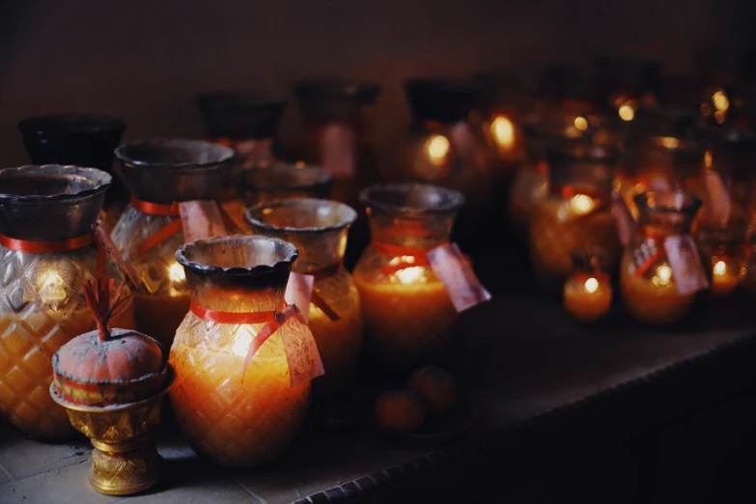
Q1. The small orange fruit near (400, 410) is how far from the camera? Use cm.
A1. about 121 cm

Q2. What's the glass candle jar near (223, 350)'s width? Use cm.
A2. about 10 cm

Q3. Would a 2.3 cm slot accommodate the lit candle near (587, 295) widthwise? True or false?
A3. false

Q4. I'm curious how wide the small orange fruit near (400, 410) is. Use cm.
A4. about 5 cm

Q5. How long would the paper tag on jar near (298, 347) be if I held it up to a ruler? Use cm.
A5. about 7 cm

Q6. What's the overall length of the glass candle jar near (223, 350)? Use cm.
A6. about 20 cm

